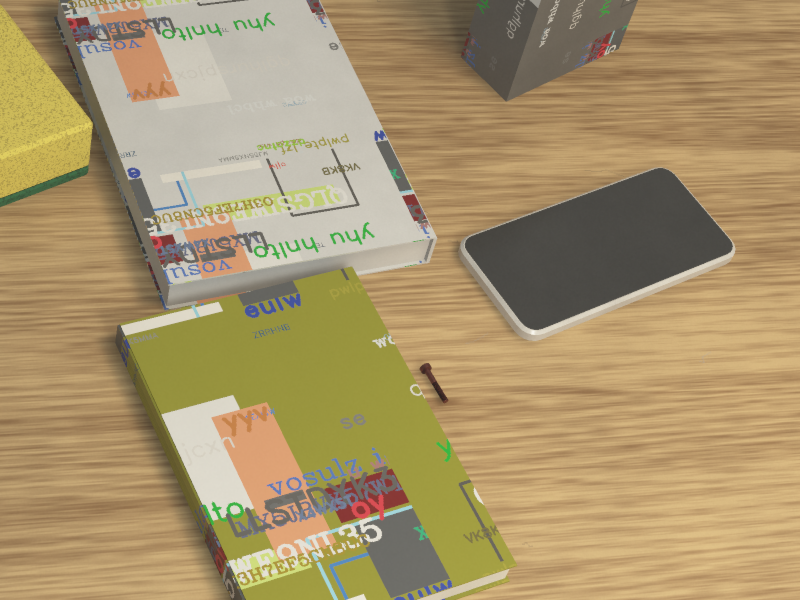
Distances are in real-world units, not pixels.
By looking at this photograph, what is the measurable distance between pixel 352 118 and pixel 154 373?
199mm

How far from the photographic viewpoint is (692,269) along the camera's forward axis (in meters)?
0.96

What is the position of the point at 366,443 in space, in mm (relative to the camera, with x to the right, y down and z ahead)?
(-16, 67, 845)

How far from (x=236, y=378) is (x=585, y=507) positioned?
0.579 ft

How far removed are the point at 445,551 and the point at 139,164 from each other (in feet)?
0.84

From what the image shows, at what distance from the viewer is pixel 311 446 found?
2.749 feet

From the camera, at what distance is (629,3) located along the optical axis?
104.0 cm

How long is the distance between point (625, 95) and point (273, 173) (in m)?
0.23

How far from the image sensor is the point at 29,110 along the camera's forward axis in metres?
0.90

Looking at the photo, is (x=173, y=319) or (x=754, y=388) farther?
(x=754, y=388)

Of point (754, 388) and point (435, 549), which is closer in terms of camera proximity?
point (435, 549)

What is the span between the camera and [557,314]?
92.6 centimetres

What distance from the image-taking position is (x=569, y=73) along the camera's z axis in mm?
1053

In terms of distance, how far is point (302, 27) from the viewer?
3.288 feet

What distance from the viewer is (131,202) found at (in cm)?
91.8

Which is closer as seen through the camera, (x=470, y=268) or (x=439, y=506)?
(x=439, y=506)

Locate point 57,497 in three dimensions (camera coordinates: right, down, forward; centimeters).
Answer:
(-15.3, 8.8, 81.2)
